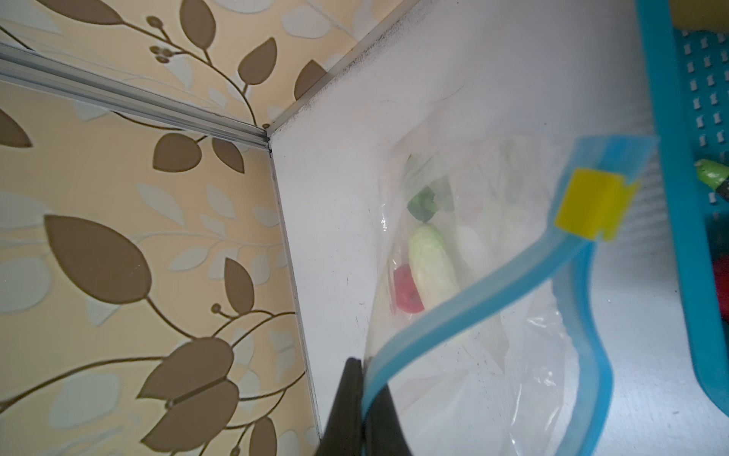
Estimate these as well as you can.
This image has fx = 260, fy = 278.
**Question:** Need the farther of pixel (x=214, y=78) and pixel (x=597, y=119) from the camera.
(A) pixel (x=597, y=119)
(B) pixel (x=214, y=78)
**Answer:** (B)

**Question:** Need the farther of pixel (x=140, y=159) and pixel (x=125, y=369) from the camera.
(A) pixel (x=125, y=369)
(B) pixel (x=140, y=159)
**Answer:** (B)

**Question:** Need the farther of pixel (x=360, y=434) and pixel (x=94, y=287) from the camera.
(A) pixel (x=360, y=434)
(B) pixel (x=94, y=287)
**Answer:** (B)

